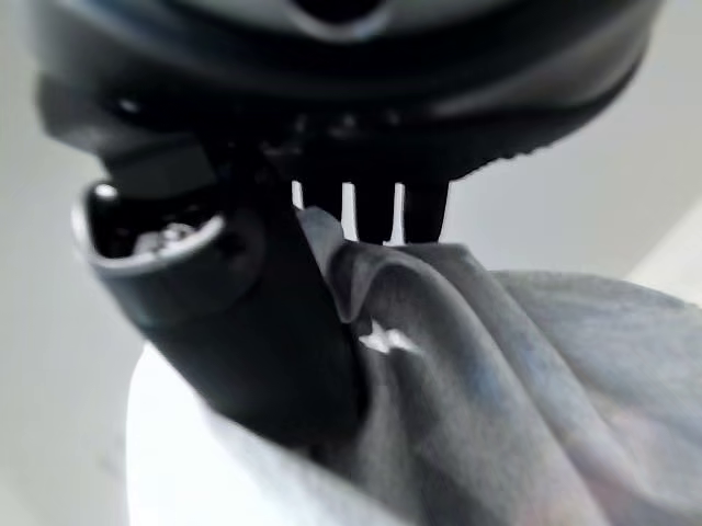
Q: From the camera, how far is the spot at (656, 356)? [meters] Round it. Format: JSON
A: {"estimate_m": 0.10}
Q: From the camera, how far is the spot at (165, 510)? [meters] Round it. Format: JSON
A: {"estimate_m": 0.08}
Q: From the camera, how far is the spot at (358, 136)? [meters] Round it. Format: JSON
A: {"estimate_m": 0.07}
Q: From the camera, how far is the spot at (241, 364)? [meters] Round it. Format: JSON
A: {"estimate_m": 0.07}
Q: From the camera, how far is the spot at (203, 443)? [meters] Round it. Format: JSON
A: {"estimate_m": 0.07}
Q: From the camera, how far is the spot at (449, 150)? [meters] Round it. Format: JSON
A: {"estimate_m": 0.08}
